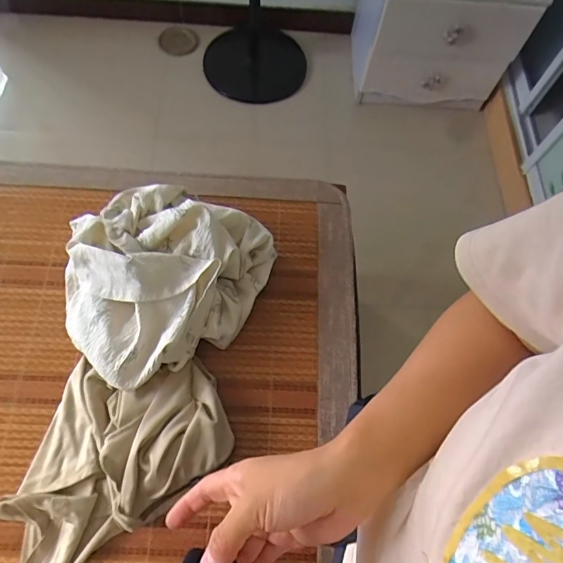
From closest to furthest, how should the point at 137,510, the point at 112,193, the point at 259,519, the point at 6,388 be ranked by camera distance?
the point at 259,519
the point at 137,510
the point at 6,388
the point at 112,193

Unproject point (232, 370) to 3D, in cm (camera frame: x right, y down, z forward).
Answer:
(-8.0, 14.6, 75.2)

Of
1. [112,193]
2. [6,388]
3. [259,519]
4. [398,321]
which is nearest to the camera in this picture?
[259,519]

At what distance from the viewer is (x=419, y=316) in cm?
129.9

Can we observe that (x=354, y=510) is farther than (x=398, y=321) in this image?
No

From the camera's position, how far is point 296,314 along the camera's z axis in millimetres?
788

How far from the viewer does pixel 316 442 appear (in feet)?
2.348

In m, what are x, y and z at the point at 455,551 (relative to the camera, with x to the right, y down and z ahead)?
(0.081, 0.126, 0.213)

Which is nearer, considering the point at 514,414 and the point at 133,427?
the point at 514,414

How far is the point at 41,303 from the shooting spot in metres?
0.785

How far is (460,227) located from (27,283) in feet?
6.564

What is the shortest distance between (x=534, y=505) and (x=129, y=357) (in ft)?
1.953

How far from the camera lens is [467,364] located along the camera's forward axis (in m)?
0.336

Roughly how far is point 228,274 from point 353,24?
4.147ft

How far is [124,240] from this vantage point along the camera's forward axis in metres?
0.746

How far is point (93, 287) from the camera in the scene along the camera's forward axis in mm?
714

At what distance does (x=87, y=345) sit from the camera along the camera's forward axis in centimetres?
69.5

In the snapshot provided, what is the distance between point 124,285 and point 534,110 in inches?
52.34

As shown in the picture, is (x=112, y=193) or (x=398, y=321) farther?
(x=398, y=321)

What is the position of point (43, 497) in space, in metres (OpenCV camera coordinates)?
(-0.335, 0.304, 0.646)

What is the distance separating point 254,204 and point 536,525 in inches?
29.62

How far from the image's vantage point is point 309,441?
2.349 feet

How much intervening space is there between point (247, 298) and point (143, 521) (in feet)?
1.191
